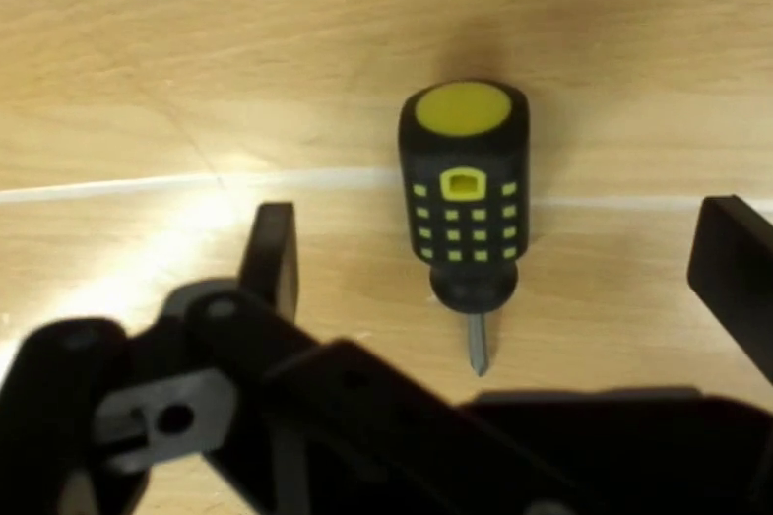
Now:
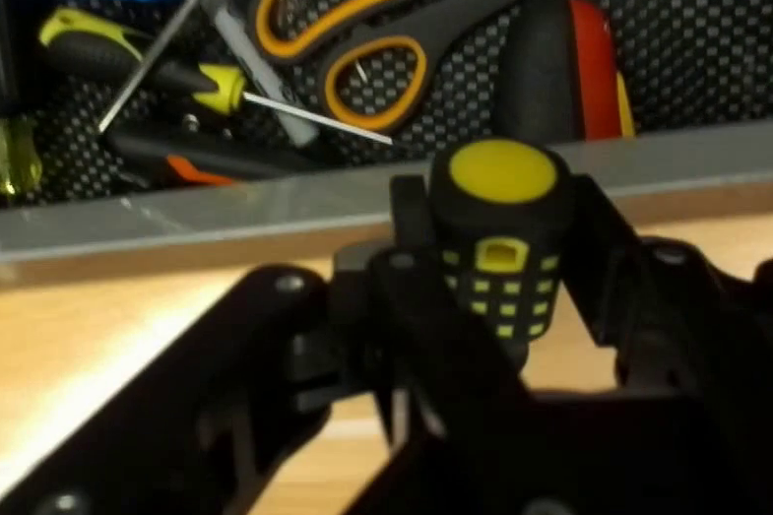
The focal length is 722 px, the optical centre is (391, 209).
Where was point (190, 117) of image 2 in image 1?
out of view
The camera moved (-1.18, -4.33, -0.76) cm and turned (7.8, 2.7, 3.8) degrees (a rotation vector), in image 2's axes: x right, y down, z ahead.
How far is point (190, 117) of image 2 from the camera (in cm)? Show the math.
Same point in image 1: out of view, so can't triangulate
Estimated depth: about 28.8 cm
